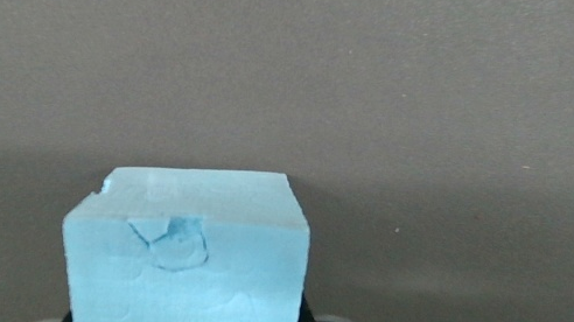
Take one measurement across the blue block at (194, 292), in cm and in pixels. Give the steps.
Real span ≈ 5.9 cm
Endpoints: (70, 292), (301, 292)
Span in the image = 301 - 70 = 231 px
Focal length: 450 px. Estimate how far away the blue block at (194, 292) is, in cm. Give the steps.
Depth = focal length * real span / span in the image = 450 * 5.9 / 231 = 11.5 cm
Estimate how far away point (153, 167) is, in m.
0.174
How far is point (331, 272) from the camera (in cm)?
18.1
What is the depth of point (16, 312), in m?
0.187
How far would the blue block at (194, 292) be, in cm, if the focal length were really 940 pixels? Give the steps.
Depth = focal length * real span / span in the image = 940 * 5.9 / 231 = 24.0 cm
